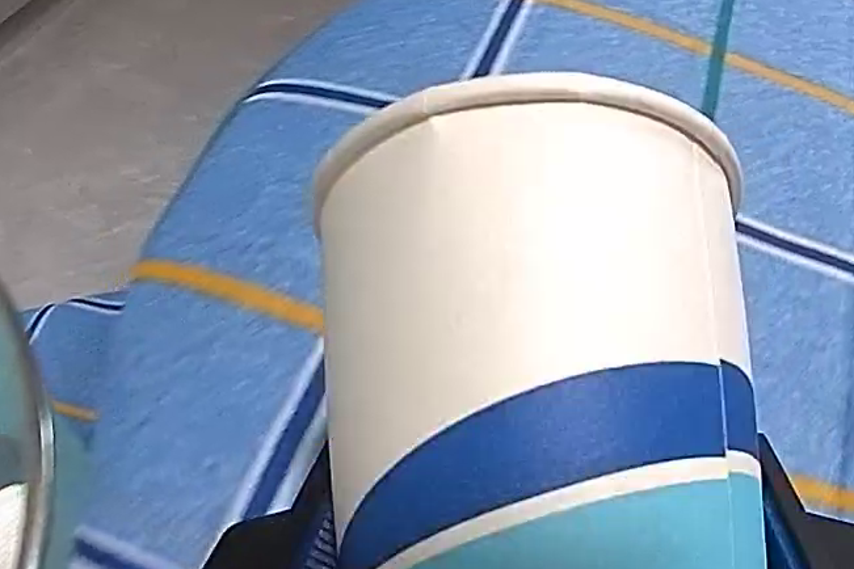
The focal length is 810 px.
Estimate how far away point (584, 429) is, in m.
0.076
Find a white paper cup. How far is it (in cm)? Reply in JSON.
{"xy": [546, 480], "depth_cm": 7.5}
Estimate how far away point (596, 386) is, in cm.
7.8
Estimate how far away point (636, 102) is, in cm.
8.9
